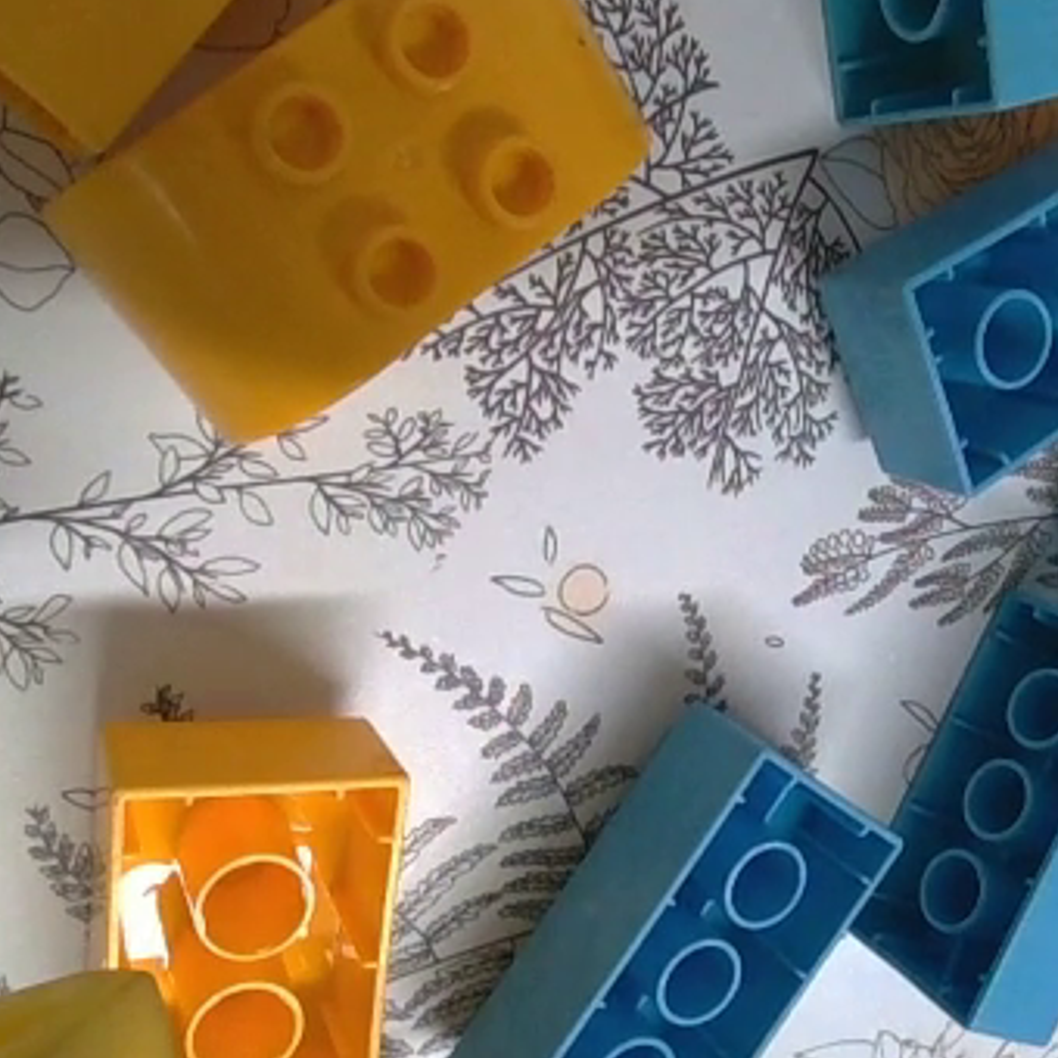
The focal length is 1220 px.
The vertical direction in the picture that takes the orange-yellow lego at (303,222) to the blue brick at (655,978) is down.
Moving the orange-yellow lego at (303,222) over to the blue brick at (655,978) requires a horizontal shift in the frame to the right.
